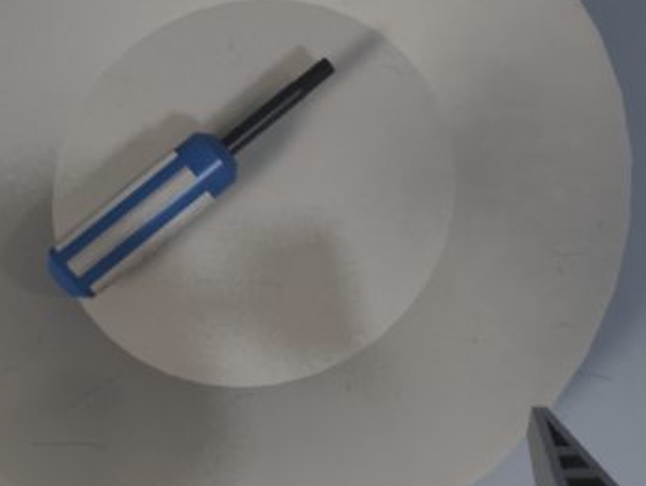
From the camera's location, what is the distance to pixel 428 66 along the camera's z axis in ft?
0.701

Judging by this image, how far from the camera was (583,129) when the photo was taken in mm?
194

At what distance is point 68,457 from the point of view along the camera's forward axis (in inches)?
7.47

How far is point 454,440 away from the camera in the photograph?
179 mm

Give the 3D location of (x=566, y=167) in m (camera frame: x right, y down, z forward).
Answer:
(0.056, -0.017, 0.193)

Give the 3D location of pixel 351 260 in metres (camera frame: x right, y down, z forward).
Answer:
(0.007, 0.004, 0.203)

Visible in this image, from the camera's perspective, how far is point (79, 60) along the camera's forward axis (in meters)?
0.226

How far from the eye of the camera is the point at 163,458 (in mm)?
188

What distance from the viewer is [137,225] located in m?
0.196

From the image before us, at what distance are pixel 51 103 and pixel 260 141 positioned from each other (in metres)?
0.056

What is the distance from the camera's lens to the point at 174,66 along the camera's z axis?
225 millimetres
